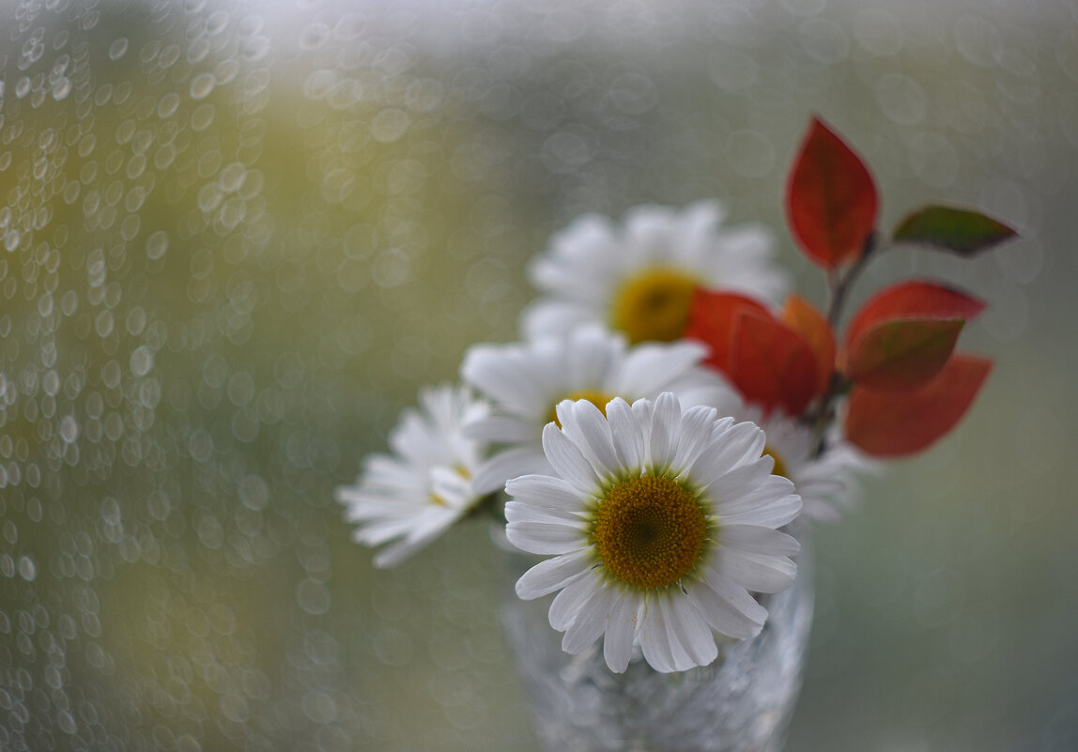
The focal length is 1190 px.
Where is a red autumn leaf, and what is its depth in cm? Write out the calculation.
Location: (830, 198)
Edge pixels: (817, 118), (838, 265)
Span in pixels = √((838 − 817)² + (265 − 118)²) = 148 px
Real span ≈ 3.1 cm
Depth = focal length × real span ÷ span in pixels = 1190 × 3.1 ÷ 148 = 24.9 cm
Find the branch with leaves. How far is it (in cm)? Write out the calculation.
Location: (875, 338)
Edge pixels: (817, 118), (875, 454)
Span in pixels = √((875 − 817)² + (454 − 118)²) = 341 px
Real span ≈ 7.1 cm
Depth = focal length × real span ÷ span in pixels = 1190 × 7.1 ÷ 341 = 24.8 cm
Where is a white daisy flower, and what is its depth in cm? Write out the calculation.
Location: (653, 530)
Edge pixels: (508, 484), (794, 574)
Span in pixels = √((794 − 508)² + (574 − 484)²) = 300 px
Real span ≈ 5.2 cm
Depth = focal length × real span ÷ span in pixels = 1190 × 5.2 ÷ 300 = 20.6 cm
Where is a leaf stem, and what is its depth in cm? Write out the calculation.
Location: (833, 320)
Edge pixels: (814, 455), (868, 234)
Span in pixels = √((868 − 814)² + (455 − 234)²) = 228 px
Real span ≈ 4.8 cm
Depth = focal length × real span ÷ span in pixels = 1190 × 4.8 ÷ 228 = 25.1 cm
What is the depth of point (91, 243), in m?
0.27
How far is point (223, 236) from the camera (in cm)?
29.8
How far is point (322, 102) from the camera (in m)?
0.31
